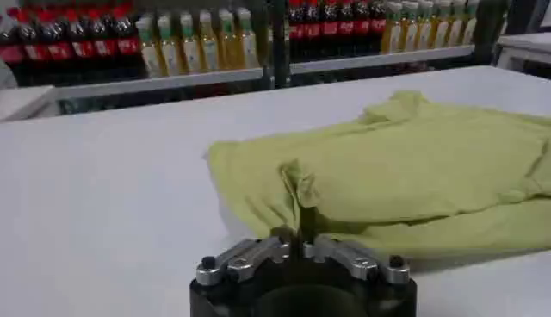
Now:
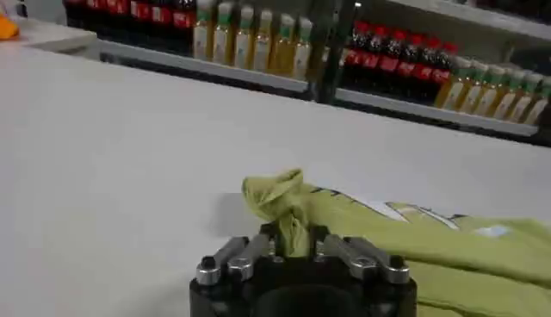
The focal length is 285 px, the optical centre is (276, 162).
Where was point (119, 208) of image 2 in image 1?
[155, 225]
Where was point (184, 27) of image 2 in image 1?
[132, 52]
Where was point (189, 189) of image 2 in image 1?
[198, 195]
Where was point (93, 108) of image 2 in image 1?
[94, 158]
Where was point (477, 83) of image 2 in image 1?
[412, 22]
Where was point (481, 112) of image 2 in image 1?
[423, 46]
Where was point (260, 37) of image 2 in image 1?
[206, 39]
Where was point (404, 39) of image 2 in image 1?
[336, 1]
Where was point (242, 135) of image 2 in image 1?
[222, 140]
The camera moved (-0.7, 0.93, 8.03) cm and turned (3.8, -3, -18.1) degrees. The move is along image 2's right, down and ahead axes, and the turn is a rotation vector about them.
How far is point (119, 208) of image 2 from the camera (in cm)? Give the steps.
In image 1: (155, 225)
Lens distortion: small
Corrected for the turn = (155, 225) rotated by (-3.8, 3, 18.1) degrees = (154, 205)
Parallax in x = 154 - 119 = 35 px
Pixels from centre = 154 - 276 = -122 px
Depth = (focal length * move right - pixels from centre * move ahead) / parallax = (285 * (-0.7) - (-122) * 8.03) / 35 = (-199.5 - (-979.66)) / 35 = 780.16 / 35 = 22.3 cm
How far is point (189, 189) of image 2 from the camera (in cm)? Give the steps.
In image 1: (198, 195)
Lens distortion: small
Corrected for the turn = (198, 195) rotated by (-3.8, 3, 18.1) degrees = (204, 190)
Parallax in x = 204 - 189 = 15 px
Pixels from centre = 204 - 276 = -72 px
Depth = (focal length * move right - pixels from centre * move ahead) / parallax = (285 * (-0.7) - (-72) * 8.03) / 15 = (-199.5 - (-578.16)) / 15 = 378.66 / 15 = 25.2 cm
